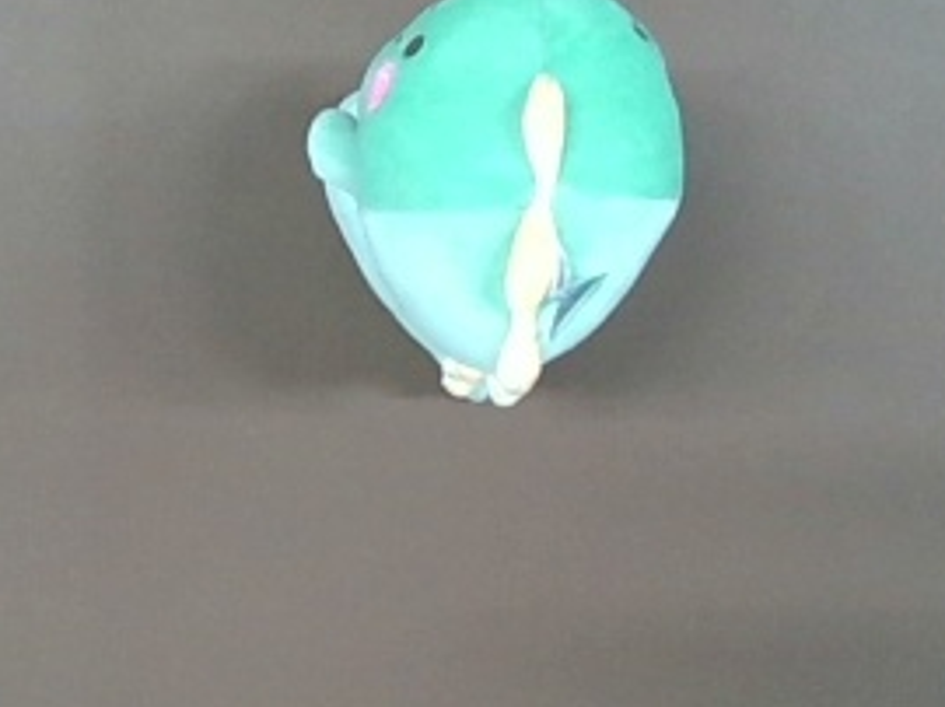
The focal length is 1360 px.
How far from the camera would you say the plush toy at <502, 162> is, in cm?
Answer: 39.4 cm
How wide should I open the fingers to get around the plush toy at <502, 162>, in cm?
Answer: 11.6 cm
